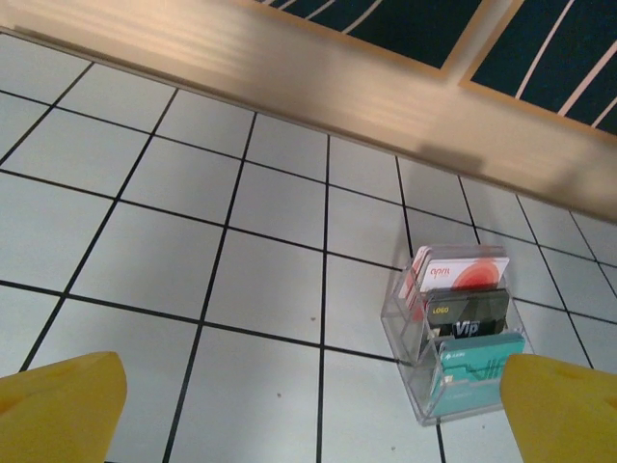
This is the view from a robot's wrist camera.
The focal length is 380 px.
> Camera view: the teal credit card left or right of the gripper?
That's right.
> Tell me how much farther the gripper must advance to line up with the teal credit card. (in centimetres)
About 15.5 cm along the axis.
